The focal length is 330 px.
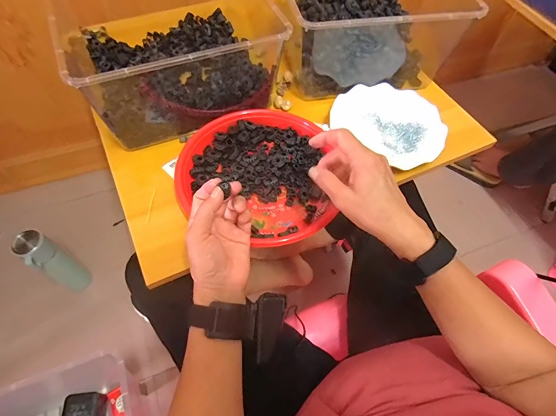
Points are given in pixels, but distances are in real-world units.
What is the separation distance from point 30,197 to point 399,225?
1.163m

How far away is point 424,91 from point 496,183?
0.713m

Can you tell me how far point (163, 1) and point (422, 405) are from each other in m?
0.919

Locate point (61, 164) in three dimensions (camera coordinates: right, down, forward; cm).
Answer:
(-69.2, -13.6, 105.7)

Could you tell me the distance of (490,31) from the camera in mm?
1359

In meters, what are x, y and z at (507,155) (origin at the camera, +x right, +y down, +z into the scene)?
(0.764, -0.173, 1.103)

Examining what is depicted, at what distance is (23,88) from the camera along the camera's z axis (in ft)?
2.740

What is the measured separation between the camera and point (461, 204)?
3.836ft

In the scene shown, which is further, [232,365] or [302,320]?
[302,320]

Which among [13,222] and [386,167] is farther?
[13,222]

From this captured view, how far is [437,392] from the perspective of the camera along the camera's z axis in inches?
12.72

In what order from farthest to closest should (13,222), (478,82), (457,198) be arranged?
(478,82), (457,198), (13,222)

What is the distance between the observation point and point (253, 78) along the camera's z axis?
1.743 ft

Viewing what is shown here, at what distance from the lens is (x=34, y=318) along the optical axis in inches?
37.37

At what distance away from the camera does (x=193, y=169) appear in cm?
49.0

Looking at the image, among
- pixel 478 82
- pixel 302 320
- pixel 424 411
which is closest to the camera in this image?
pixel 424 411

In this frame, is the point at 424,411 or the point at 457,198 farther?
the point at 457,198

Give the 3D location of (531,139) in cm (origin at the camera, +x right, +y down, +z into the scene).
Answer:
(82.9, -22.0, 108.4)

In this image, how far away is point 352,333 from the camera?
54.6cm

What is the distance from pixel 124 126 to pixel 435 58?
597 millimetres

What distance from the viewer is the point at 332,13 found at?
660 millimetres

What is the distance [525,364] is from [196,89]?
600mm

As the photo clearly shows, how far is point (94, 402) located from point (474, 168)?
126.7cm
